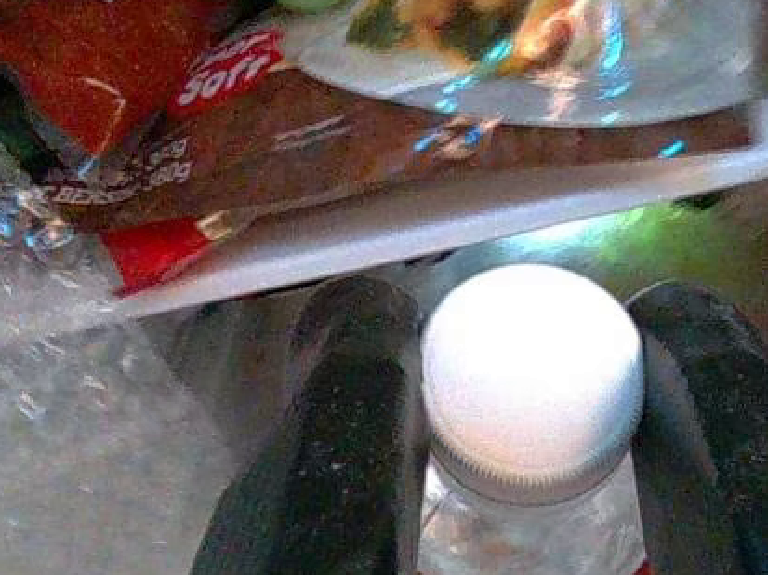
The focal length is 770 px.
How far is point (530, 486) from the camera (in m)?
0.084
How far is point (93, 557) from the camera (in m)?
0.182
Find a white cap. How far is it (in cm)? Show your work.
Position in the image: (532, 354)
Opposite edges: (532, 265), (532, 503)
Apparent size = 503 - 265 = 238 px
Physical size ~ 2.8 cm
Distance from the camera = focal length * physical size / apparent size = 770 * 2.8 / 238 = 9.1 cm
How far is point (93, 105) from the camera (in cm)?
20.0
